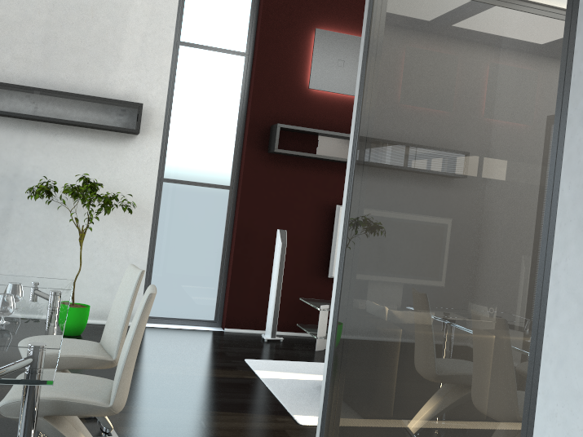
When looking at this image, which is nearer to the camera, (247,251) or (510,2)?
(510,2)

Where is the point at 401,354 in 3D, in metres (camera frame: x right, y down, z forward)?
(0.44, 0.54, 2.86)

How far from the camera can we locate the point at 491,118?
7.78 ft

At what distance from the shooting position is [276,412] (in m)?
5.04

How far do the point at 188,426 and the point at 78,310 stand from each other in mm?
2630

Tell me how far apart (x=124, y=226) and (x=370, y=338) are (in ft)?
16.0

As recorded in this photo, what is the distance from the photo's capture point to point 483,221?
2.35 metres

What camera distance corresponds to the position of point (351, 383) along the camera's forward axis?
3.34 metres

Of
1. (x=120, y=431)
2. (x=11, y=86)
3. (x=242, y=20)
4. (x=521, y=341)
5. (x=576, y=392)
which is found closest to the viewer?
(x=576, y=392)

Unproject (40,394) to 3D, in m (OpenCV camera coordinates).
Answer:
(-1.05, 0.73, 3.10)

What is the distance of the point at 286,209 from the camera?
26.3ft

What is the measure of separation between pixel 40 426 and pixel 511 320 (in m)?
2.15

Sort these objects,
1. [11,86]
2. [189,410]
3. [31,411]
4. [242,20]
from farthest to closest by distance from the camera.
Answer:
[242,20]
[11,86]
[189,410]
[31,411]

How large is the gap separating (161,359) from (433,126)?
4.17 meters

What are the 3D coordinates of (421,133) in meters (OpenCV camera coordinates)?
(0.53, -0.34, 2.88)

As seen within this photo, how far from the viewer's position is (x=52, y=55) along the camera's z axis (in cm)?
732

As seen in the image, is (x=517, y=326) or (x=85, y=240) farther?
(x=85, y=240)

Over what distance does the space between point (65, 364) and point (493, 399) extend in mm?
2588

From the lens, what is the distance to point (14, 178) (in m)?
7.29

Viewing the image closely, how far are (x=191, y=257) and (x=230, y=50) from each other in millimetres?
2330

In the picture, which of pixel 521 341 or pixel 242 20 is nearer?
pixel 521 341

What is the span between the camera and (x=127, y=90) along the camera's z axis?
7.53 m

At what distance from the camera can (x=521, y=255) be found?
2128 mm
